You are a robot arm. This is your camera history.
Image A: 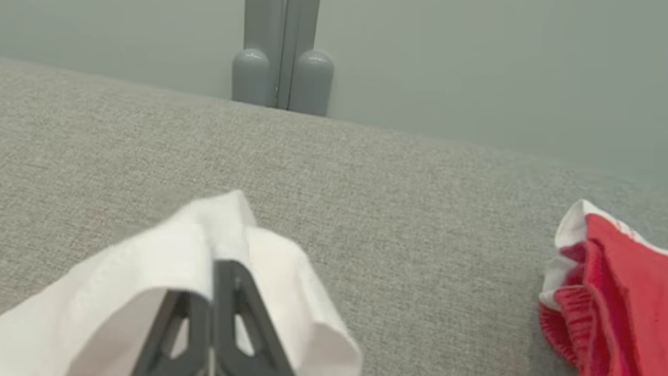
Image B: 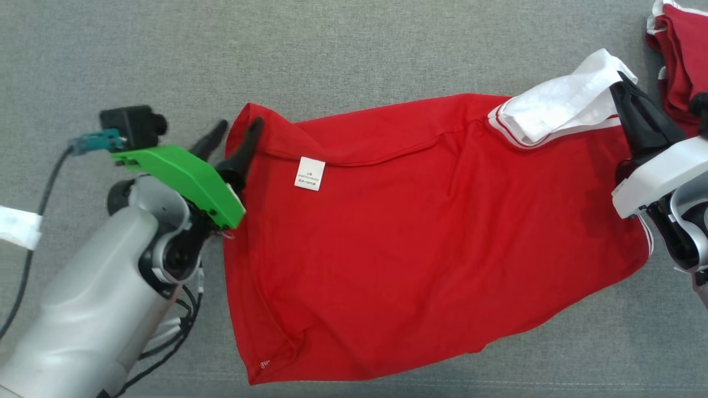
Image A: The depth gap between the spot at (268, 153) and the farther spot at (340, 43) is 31.6 centimetres.
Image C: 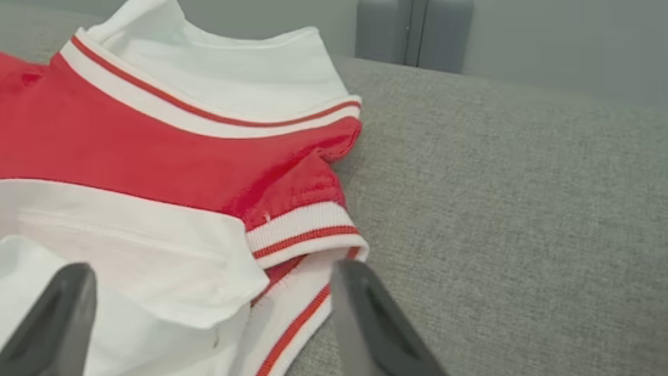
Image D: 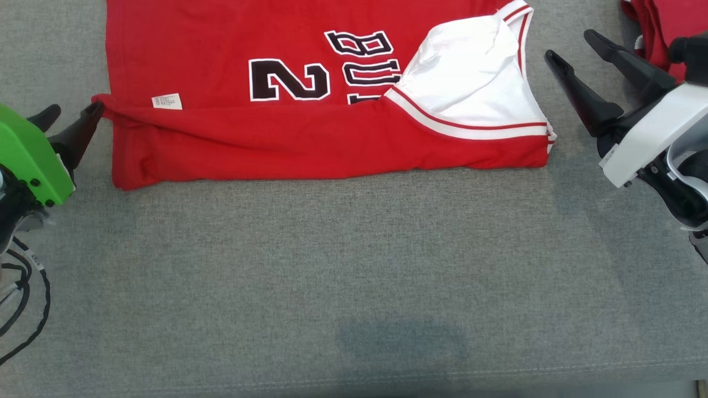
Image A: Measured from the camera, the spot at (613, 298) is 16.7 centimetres away.
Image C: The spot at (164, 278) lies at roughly 19.1 centimetres from the camera.
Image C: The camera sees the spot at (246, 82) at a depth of 27.9 centimetres.
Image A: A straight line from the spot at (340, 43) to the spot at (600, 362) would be 49.0 centimetres long.
